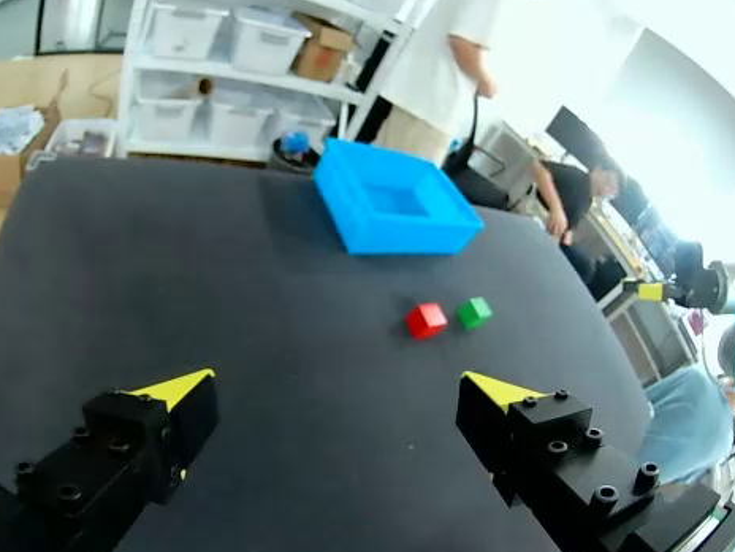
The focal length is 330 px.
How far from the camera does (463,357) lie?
0.404 meters

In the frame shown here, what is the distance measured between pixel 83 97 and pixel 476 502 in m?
2.549

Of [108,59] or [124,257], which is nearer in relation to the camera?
[124,257]

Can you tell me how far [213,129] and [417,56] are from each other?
36.96 inches

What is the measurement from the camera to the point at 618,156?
2594 mm

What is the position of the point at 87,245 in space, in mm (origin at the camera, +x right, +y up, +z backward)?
(-271, 25, -241)

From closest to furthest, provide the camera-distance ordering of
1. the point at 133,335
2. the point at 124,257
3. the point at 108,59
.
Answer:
the point at 133,335 < the point at 124,257 < the point at 108,59

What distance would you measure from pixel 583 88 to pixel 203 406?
3.864 m

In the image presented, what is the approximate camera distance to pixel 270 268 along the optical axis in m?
0.350

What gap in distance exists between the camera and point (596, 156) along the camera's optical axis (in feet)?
7.637

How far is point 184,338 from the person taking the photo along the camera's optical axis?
0.840ft

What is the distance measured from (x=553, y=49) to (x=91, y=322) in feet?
11.004

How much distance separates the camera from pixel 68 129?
36.59 inches

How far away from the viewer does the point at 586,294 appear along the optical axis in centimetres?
78.2

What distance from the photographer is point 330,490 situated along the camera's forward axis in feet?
0.766

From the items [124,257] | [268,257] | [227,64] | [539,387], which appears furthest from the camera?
[227,64]

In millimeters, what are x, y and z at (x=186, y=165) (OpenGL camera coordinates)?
(-242, 146, -383)

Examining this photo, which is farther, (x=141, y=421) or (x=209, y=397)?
(x=209, y=397)

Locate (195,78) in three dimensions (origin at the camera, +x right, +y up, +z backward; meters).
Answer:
(-0.713, 0.829, -1.093)

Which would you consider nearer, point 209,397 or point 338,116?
point 209,397

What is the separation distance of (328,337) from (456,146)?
6.573ft

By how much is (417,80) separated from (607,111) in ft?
10.138

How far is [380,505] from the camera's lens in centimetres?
24.2
